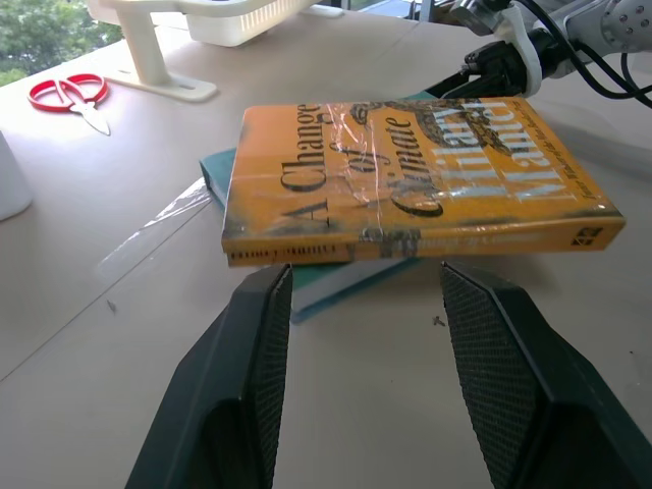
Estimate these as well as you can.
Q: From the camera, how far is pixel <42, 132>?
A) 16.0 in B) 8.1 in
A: A
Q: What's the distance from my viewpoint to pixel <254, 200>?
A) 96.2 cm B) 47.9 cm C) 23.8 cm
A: C
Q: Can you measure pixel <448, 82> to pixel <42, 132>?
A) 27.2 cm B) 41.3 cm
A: B
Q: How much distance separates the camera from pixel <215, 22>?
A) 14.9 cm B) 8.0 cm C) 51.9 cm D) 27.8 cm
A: C
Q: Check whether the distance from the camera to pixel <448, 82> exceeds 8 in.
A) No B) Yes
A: B
